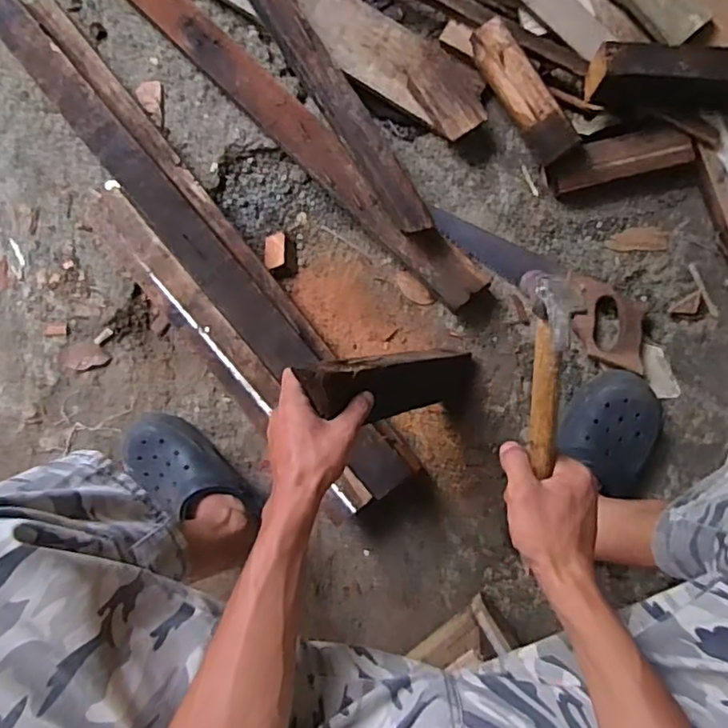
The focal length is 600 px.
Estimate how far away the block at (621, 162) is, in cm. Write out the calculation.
Edges: (546, 176), (690, 140)
Physical size ≈ 20.4 cm
Size in pixels = √((690 − 546)² + (176 − 140)²) = 148 px
Depth = focal length × physical size / size in pixels = 600 × 20.4 / 148 = 82.7 cm
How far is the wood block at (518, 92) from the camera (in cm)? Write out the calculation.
Edges: (479, 27), (563, 154)
Physical size ≈ 20.3 cm
Size in pixels = √((563 − 479)² + (154 − 27)²) = 152 px
Depth = focal length × physical size / size in pixels = 600 × 20.3 / 152 = 80.1 cm
